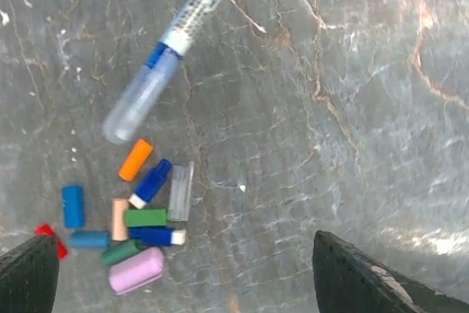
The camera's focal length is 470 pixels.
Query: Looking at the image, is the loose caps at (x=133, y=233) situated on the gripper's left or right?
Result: Going by the photo, left.
